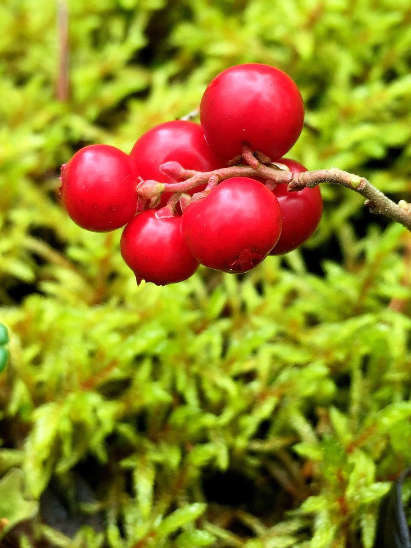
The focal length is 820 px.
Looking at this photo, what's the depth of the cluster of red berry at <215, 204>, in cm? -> Approximately 6.3 centimeters
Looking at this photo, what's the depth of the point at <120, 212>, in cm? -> Approximately 6.7 centimeters
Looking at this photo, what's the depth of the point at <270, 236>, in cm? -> Approximately 6.4 centimeters
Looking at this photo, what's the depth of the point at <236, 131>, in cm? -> Approximately 6.6 centimeters
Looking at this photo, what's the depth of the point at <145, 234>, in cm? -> Approximately 6.7 centimeters
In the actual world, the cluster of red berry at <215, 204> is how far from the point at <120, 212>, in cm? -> Approximately 0.9 centimeters
